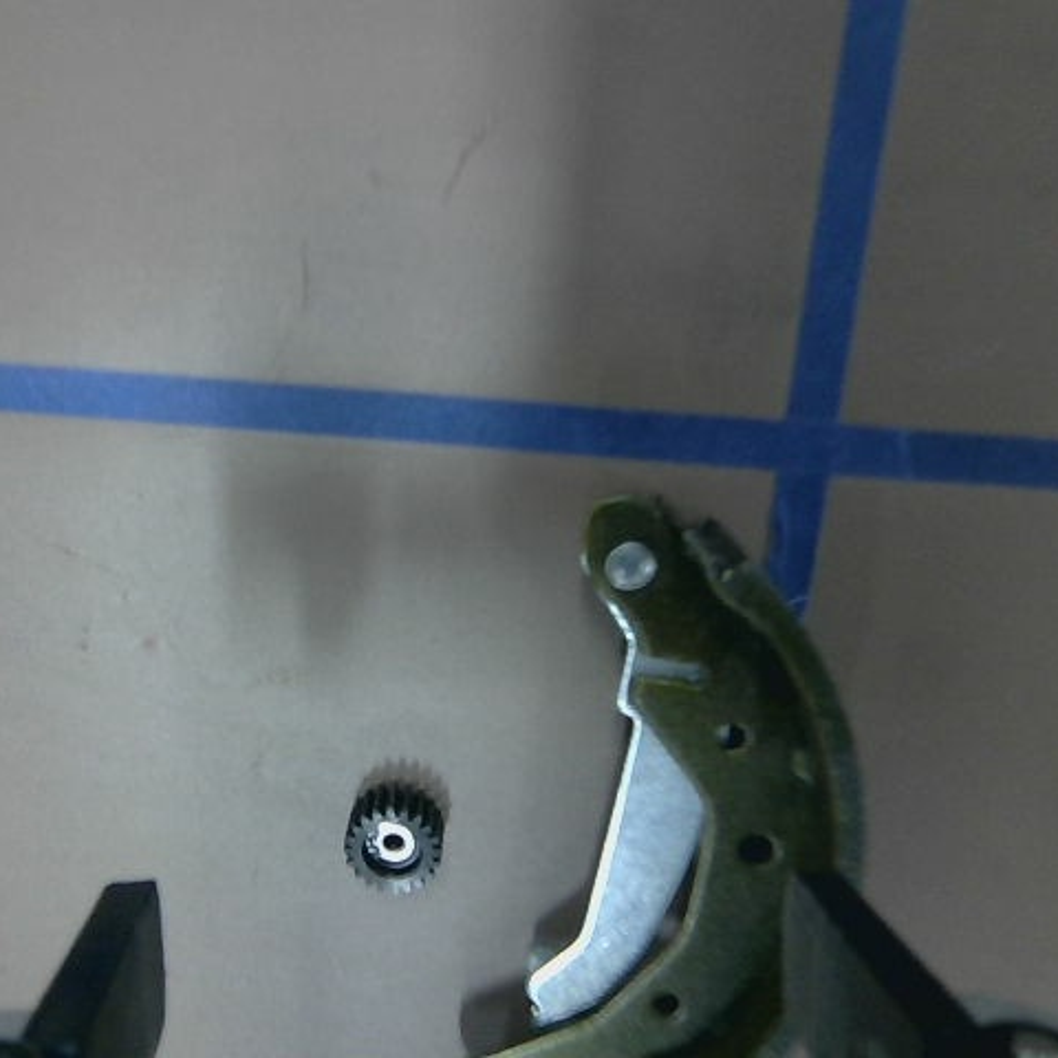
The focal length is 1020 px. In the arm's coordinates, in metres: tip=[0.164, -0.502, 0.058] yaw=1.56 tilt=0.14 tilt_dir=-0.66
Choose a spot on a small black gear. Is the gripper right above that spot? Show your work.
Small black gear: at (397, 825)
Spot straight below the gripper: (471, 730)
Error right in the picture ≈ -0.016 m
Error up in the picture ≈ -0.020 m
Picture right, in the arm's axes = (cos(yaw), sin(yaw)) = (cos(1.56), sin(1.56)) = (0.011, 1.000)
Picture up, in the arm's axes = (-sin(yaw), cos(yaw)) = (-1.000, 0.011)
Move = error right × picture right + error up × picture up = -0.016 × (0.011, 1.000) + (-0.020) × (-1.000, 0.011) = (0.020, -0.016) m
New position = tip + move = (0.164, -0.502) + (0.020, -0.016) = (0.184, -0.518) m
Length of the move = √(0.020² + (-0.016)²) = 0.026 m
Lined up (within 0.02 m)? 0.026 ≥ 0.02, so no
